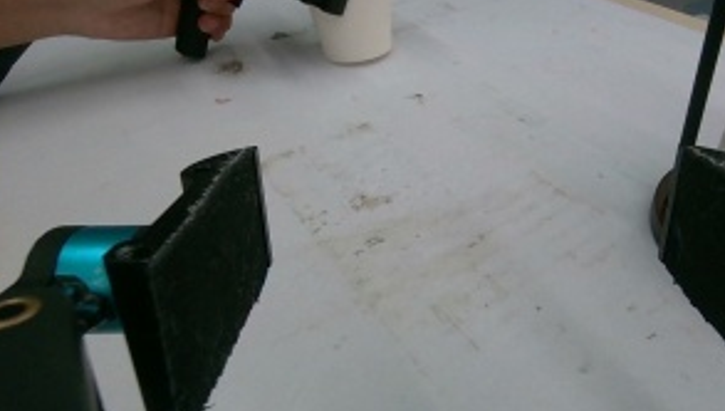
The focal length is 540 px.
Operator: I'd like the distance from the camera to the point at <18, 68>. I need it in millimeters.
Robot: 471 mm
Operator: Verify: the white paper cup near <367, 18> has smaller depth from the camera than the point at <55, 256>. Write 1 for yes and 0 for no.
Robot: 0
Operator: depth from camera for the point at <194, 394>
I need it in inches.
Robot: 3.2 in
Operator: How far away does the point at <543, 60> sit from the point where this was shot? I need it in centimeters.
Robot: 39.3 cm
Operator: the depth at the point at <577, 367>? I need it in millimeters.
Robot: 192 mm
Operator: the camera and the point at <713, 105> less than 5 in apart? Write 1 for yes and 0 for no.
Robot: 0
